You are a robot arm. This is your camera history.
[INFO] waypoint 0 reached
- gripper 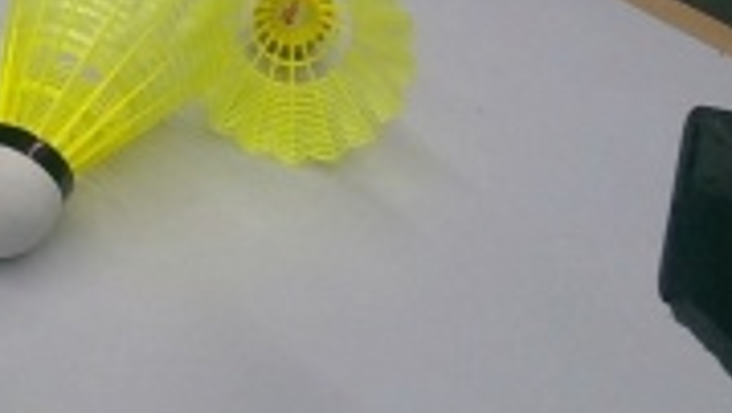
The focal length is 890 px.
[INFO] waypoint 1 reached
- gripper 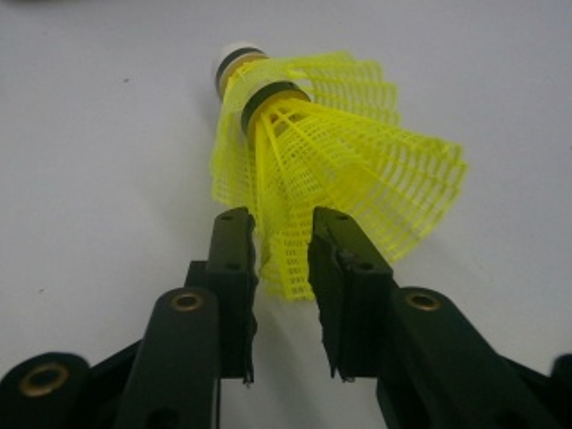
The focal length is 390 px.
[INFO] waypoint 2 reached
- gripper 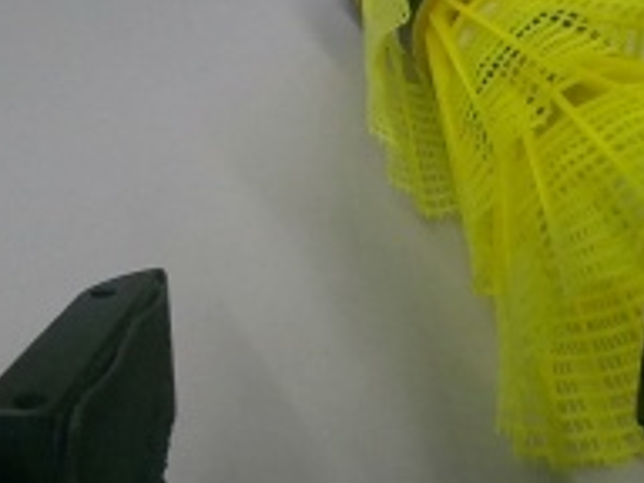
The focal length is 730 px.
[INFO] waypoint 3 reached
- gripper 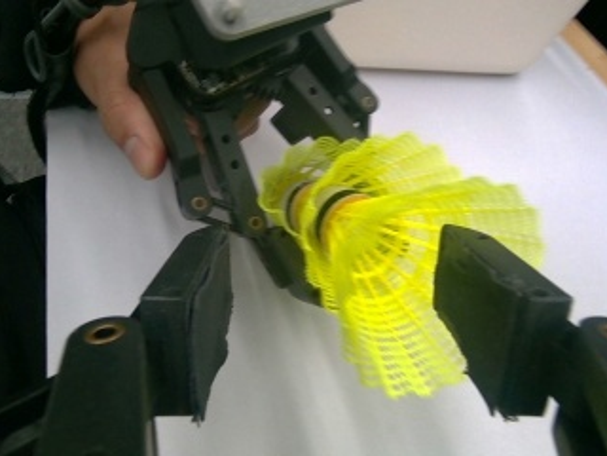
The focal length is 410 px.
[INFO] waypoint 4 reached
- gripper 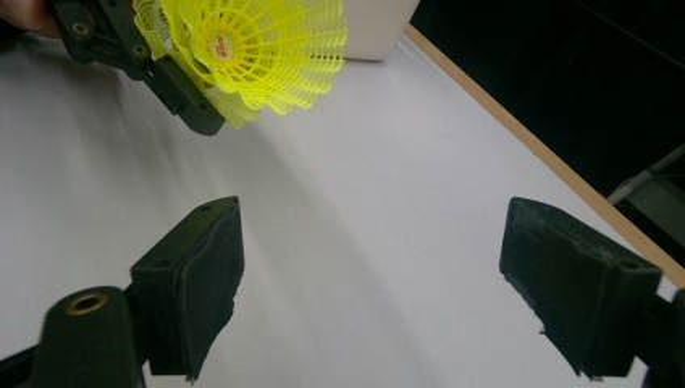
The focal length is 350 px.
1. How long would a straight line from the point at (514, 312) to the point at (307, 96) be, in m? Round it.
0.21 m
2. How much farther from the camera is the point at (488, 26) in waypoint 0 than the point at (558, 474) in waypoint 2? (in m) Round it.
0.26 m
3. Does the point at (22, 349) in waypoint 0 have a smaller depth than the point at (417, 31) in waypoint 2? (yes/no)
no
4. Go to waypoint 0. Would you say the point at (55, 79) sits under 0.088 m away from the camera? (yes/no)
no
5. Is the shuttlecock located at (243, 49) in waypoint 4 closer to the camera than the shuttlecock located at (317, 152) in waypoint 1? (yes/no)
no
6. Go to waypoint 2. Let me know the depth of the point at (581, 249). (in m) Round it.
0.09 m
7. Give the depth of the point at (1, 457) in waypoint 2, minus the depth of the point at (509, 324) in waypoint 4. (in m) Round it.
-0.18 m
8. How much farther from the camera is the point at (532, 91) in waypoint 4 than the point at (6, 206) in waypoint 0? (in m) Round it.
1.21 m
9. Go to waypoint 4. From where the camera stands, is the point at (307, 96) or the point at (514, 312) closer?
the point at (307, 96)
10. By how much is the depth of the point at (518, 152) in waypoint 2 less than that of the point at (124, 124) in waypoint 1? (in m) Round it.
0.06 m
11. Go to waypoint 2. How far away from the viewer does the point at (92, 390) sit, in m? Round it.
0.07 m
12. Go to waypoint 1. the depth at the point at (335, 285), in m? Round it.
0.08 m
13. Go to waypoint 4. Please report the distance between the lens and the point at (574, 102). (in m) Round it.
1.35 m
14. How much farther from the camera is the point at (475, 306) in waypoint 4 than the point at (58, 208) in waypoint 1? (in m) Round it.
0.11 m
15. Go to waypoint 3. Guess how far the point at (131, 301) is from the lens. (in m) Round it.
0.20 m
